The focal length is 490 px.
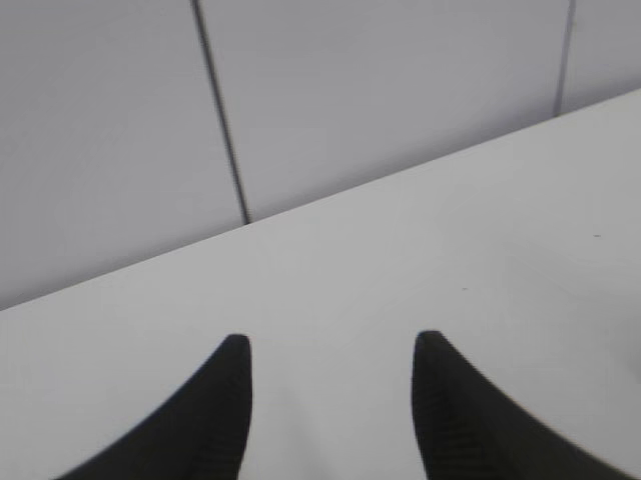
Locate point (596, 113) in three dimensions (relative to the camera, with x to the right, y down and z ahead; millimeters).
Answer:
(284, -113, 511)

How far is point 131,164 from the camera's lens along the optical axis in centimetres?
41.5

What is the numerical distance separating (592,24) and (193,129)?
48.9 centimetres

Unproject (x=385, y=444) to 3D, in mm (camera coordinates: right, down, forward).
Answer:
(31, 107, 240)

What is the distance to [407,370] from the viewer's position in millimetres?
276

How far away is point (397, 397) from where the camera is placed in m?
0.261

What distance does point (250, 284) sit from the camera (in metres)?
0.367

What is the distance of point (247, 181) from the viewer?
0.476 m

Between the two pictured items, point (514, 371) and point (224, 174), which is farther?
point (224, 174)

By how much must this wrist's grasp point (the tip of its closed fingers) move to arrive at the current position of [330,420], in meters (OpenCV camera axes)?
(0.002, 0.067, 0.136)

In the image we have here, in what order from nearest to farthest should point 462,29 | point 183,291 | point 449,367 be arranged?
point 449,367
point 183,291
point 462,29

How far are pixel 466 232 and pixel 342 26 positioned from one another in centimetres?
22.2

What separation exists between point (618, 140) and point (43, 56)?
0.485m

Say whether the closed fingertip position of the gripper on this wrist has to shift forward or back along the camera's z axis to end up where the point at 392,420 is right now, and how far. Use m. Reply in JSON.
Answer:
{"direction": "forward", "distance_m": 0.130}

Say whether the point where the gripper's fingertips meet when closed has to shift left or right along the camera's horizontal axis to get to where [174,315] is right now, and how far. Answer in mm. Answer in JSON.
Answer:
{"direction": "left", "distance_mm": 106}

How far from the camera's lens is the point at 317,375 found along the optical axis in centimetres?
28.2

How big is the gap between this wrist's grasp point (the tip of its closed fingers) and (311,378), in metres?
0.171

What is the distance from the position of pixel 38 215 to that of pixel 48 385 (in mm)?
148

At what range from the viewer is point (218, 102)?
429 mm

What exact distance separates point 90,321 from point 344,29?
0.328 metres

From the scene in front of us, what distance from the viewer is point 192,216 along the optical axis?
463 millimetres

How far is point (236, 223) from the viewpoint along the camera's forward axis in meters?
0.490

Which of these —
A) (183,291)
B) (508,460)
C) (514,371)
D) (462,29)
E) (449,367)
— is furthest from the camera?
(462,29)

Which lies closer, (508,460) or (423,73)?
(508,460)

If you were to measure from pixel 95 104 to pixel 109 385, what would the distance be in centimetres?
21.1

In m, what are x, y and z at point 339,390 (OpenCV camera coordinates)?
(0.010, 0.092, 0.271)
